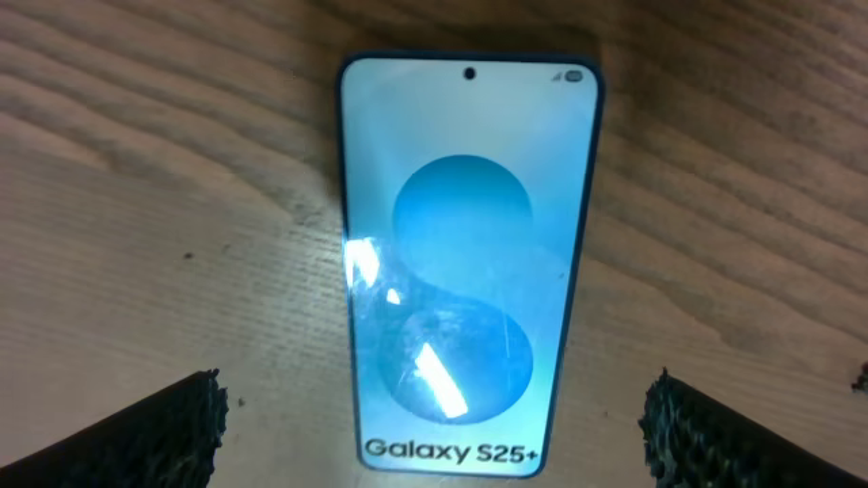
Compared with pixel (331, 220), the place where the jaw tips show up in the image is lower.
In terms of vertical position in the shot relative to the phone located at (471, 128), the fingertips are further down.
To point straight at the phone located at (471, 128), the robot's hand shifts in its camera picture up.
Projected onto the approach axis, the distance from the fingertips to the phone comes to 2.2 in.
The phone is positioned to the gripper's right.
